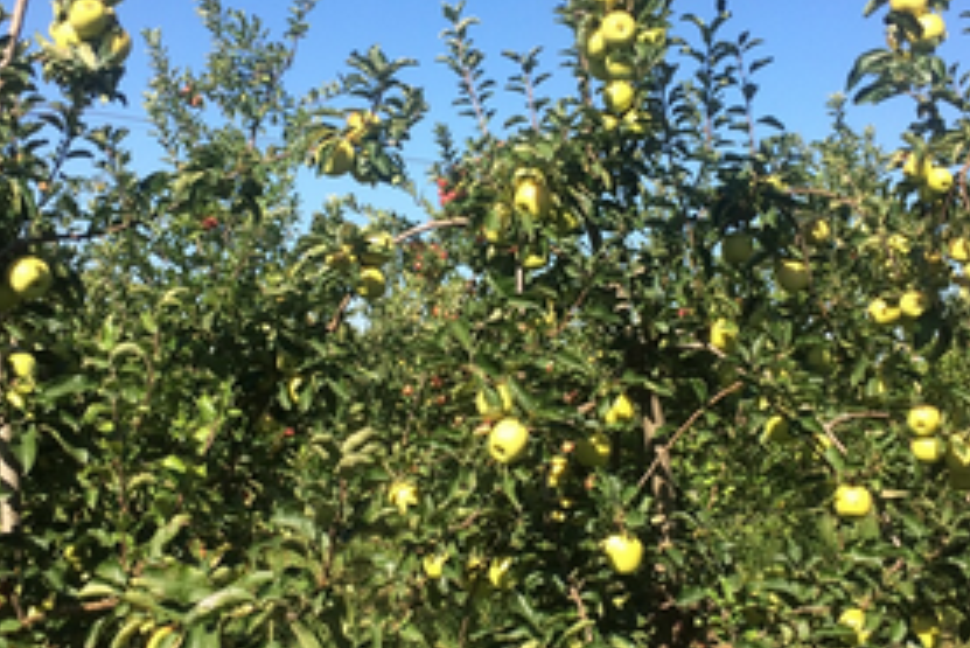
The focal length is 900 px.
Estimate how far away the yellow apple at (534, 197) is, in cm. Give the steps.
Edges: (534, 169), (534, 218)
Actual size ~ 12.4 cm
Apparent size = 218 - 169 = 49 px
Depth = focal length * actual size / apparent size = 900 * 12.4 / 49 = 227.8 cm
